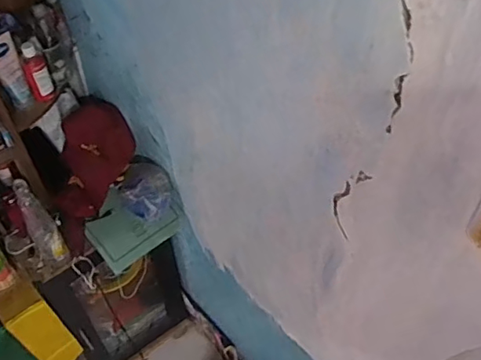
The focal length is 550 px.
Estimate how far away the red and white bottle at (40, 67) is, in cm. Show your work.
Edges: (26, 41), (46, 101)
Physical size ≈ 14.3 cm
Size in pixels = sqrt((46 - 26)^2 + (101 - 41)^2) = 63 px
Distance = focal length * physical size / size in pixels = 550 * 14.3 / 63 = 124.8 cm
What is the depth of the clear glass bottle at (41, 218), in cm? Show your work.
Edges: (16, 178), (61, 265)
Physical size ≈ 22.6 cm
Size in pixels = sqrt((61 - 16)^2 + (265 - 178)^2) = 98 px
Distance = focal length * physical size / size in pixels = 550 * 22.6 / 98 = 126.8 cm
